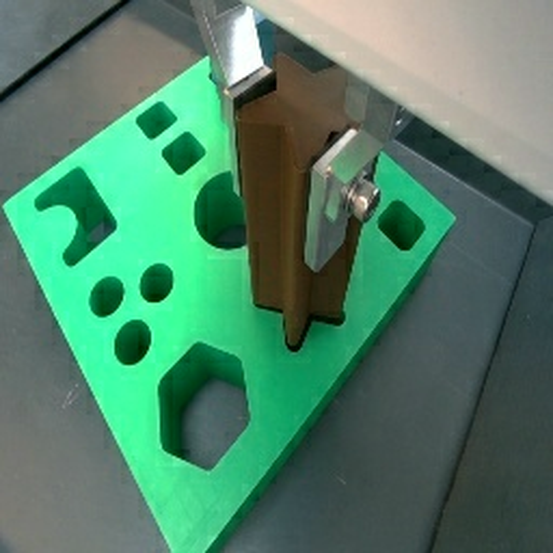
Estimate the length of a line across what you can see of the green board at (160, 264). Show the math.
Physical span ≈ 24.0 cm
Opposite edges: (41, 175), (332, 393)
Span in pixels = √((332 − 41)² + (393 − 175)²) = 364 px
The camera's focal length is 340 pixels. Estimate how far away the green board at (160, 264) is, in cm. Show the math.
Depth = focal length × physical span ÷ span in pixels = 340 × 24.0 ÷ 364 = 22.4 cm
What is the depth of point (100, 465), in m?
0.22
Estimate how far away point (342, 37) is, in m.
0.08
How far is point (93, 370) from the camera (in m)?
0.19
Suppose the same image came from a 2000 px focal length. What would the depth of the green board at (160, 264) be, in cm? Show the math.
Depth = focal length × physical span ÷ span in pixels = 2000 × 24.0 ÷ 364 = 131.9 cm
